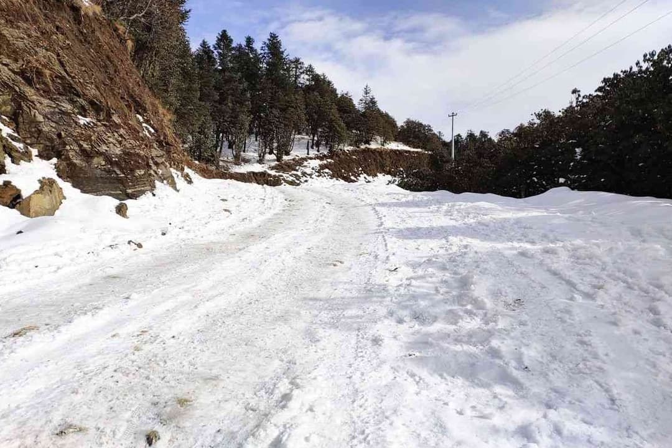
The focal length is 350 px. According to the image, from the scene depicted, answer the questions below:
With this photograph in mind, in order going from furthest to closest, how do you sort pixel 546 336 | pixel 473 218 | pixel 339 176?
pixel 339 176, pixel 473 218, pixel 546 336

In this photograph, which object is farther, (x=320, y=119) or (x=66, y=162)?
(x=320, y=119)

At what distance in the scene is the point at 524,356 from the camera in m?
3.32

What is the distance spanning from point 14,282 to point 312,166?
40.2m

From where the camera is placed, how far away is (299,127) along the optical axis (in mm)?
46844

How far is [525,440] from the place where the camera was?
7.82 ft

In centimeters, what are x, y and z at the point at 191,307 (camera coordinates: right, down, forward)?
(-183, 106, 441)

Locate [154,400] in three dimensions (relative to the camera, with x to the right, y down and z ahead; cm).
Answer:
(-140, 136, 268)

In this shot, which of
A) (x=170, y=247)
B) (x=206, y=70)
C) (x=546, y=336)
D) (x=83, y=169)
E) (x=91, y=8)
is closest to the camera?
(x=546, y=336)

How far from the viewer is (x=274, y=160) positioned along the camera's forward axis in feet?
142

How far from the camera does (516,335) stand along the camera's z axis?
3693 millimetres

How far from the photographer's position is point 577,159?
64.5ft

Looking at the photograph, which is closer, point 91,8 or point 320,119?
point 91,8

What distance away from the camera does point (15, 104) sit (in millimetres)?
8117

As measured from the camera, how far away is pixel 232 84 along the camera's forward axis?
42188mm

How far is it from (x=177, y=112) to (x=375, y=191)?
15.5 m

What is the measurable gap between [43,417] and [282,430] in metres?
1.71

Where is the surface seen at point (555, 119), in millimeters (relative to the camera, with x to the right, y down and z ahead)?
(14918, -7131, 23609)

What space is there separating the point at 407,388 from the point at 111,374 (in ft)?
8.31

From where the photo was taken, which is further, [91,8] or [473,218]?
[91,8]

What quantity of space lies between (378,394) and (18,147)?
9515mm

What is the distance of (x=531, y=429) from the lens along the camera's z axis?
2.46 m

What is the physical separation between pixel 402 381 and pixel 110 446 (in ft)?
7.14
